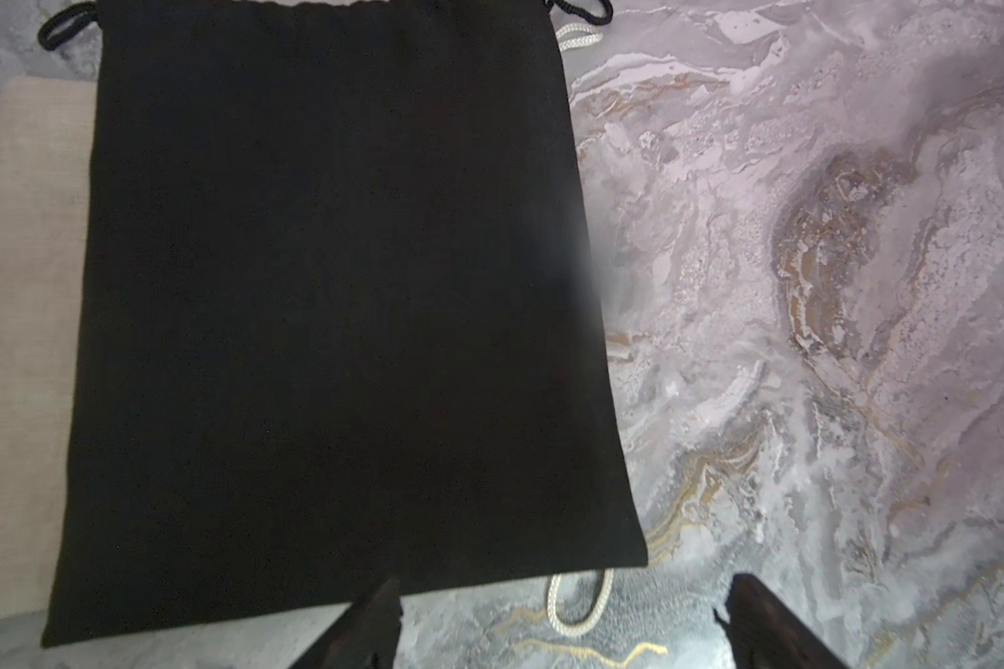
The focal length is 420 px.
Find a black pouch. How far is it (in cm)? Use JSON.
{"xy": [334, 300], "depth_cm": 16.8}
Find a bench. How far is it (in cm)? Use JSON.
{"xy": [880, 378], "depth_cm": 20.2}
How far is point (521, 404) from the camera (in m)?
0.158
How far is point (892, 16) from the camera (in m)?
0.241
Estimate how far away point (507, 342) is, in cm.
16.2
